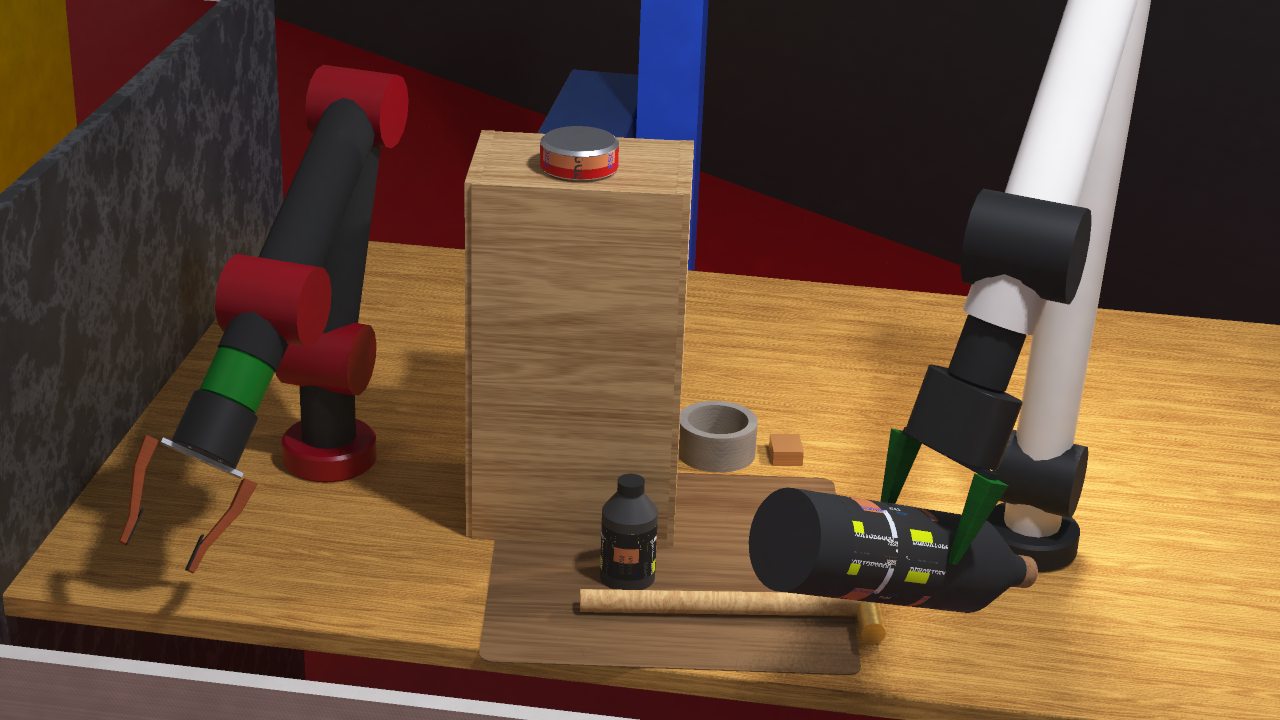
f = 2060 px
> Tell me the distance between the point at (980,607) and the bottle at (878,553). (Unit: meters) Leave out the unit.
0.16
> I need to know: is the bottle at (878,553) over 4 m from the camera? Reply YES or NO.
NO
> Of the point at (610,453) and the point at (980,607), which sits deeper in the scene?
point at (610,453)
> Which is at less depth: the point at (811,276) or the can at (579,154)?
can at (579,154)
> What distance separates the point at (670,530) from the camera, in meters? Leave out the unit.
2.37
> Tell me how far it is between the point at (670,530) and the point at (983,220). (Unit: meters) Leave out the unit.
0.74
